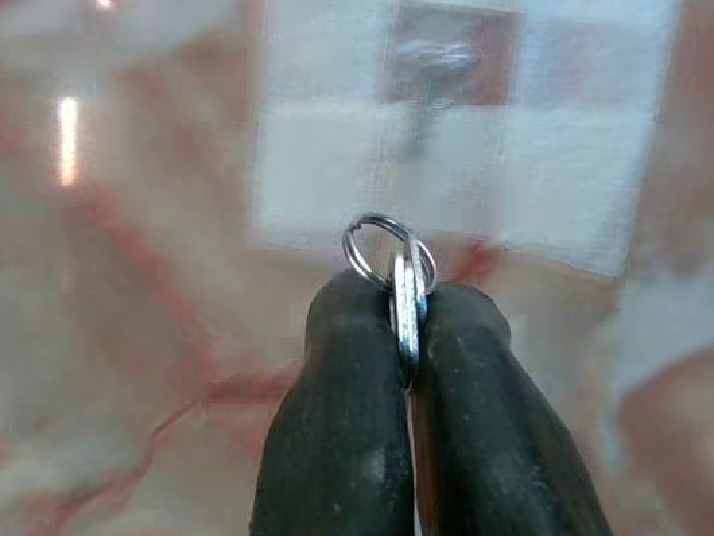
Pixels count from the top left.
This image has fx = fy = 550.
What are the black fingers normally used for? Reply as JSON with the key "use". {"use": "gripping and holding objects"}
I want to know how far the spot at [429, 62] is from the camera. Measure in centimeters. 15.7
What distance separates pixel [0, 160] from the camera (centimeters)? 19.4
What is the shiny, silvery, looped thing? Small metal rings
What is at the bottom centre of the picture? Two black gripper fingers
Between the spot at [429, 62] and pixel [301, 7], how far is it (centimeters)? 4.1
